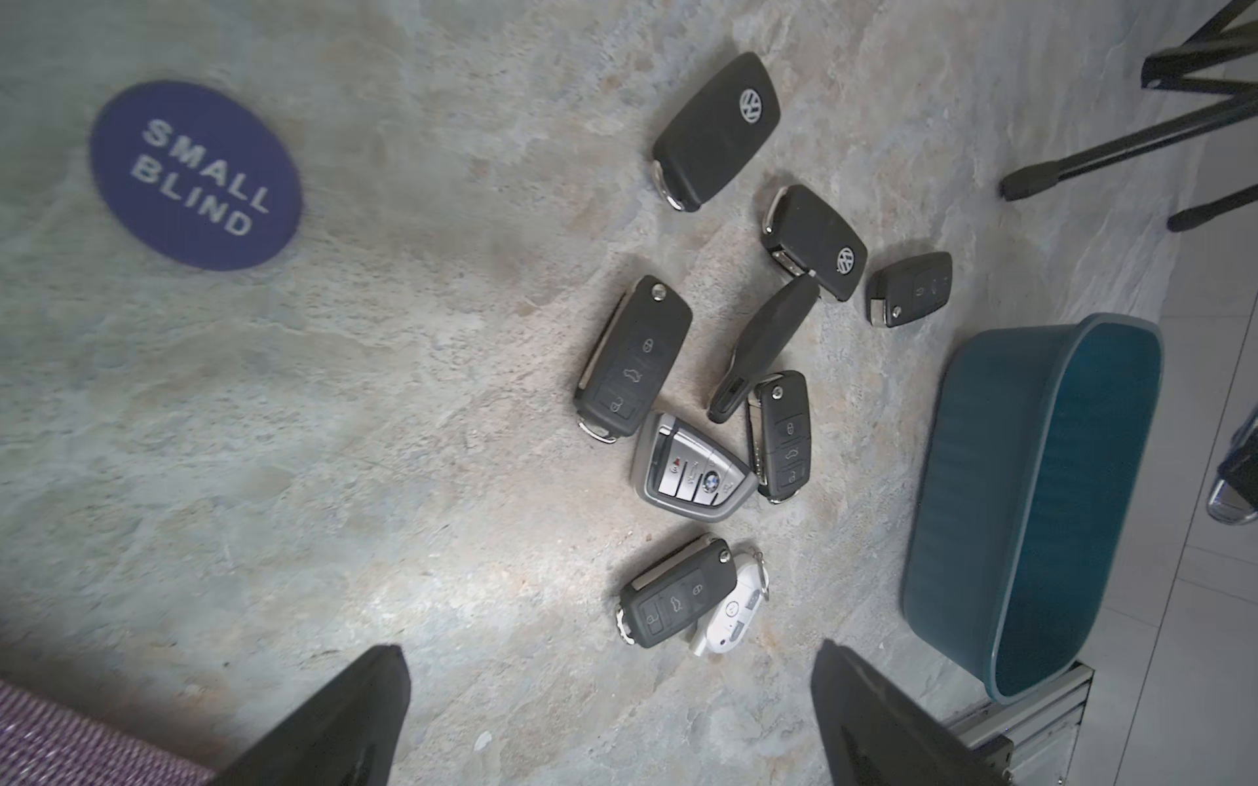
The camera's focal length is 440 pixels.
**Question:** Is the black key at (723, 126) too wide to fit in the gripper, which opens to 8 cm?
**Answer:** No.

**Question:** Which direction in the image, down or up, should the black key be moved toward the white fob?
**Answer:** Down.

